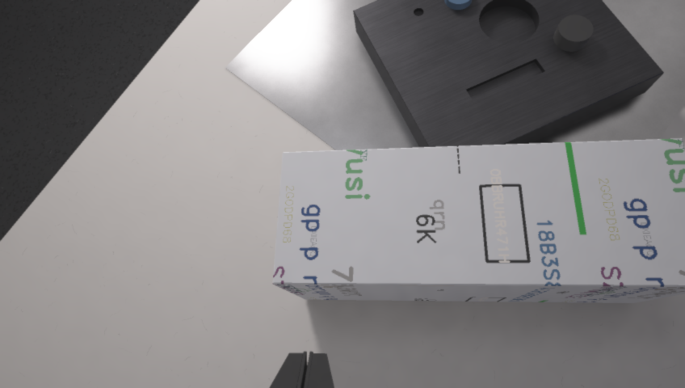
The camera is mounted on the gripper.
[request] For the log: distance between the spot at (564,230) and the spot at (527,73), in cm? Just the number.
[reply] 16.4
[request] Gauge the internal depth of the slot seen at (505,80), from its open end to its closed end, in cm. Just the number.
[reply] 0.4
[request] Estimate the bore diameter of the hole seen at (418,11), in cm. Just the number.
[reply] 0.9
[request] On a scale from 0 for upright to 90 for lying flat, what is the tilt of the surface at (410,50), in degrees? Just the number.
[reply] 90
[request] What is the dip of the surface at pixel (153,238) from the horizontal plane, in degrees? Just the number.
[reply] 0
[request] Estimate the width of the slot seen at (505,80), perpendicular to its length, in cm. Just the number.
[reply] 1.4
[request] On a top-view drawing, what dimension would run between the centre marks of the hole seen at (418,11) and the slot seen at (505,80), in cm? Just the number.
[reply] 10.0
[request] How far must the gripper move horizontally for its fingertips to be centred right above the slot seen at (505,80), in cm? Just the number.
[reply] 24.0
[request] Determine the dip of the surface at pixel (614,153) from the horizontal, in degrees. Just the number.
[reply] 0
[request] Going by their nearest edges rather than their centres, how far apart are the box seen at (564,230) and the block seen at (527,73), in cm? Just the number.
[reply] 0.9
